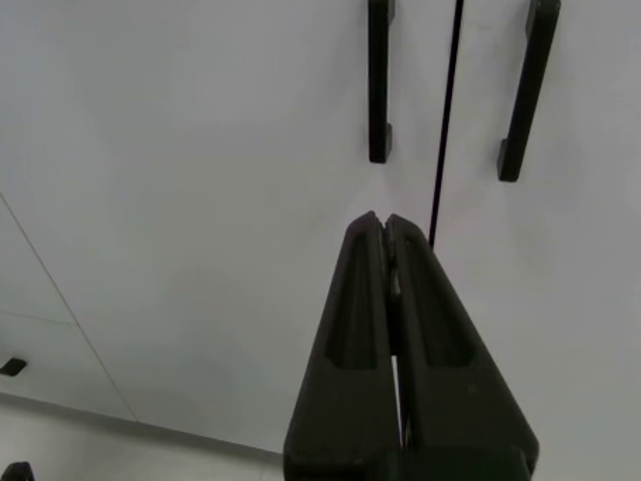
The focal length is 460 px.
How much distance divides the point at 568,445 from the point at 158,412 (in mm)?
499

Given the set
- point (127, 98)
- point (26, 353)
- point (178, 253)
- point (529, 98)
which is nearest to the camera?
point (529, 98)

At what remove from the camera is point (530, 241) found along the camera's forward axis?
28.3 centimetres

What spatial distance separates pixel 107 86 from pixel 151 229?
12.1 cm

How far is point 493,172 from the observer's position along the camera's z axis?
0.259 meters

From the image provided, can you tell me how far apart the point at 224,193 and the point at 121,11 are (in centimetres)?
12.4

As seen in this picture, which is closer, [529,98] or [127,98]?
[529,98]

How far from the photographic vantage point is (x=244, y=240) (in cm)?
35.8

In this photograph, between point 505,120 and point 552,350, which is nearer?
point 505,120

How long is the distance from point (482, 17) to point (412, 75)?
0.043 meters

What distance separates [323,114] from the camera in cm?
26.7

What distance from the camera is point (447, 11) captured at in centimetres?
21.4

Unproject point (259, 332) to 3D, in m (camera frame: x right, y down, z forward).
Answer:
(-0.056, 0.086, 0.437)

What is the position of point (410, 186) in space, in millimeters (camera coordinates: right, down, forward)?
(57, -33, 284)

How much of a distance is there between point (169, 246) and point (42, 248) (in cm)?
14.5

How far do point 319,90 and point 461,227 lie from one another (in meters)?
0.123

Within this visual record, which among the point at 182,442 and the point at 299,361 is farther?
the point at 182,442

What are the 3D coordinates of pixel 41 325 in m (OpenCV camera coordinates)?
(-0.321, 0.098, 0.556)

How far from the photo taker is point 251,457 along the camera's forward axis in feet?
2.350

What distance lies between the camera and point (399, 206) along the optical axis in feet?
0.970

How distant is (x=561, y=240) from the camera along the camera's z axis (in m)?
0.276

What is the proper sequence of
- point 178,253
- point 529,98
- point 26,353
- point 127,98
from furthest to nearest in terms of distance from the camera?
point 26,353
point 178,253
point 127,98
point 529,98

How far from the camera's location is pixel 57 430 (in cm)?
78.5
